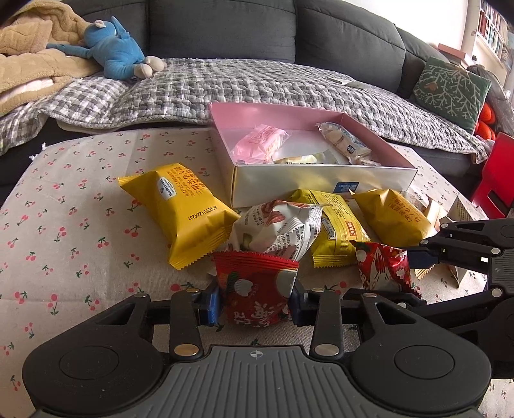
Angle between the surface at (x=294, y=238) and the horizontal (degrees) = 54
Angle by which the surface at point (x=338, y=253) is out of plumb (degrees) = 39
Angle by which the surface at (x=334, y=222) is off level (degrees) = 3
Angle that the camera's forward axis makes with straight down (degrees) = 49
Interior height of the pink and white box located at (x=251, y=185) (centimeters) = 4.7
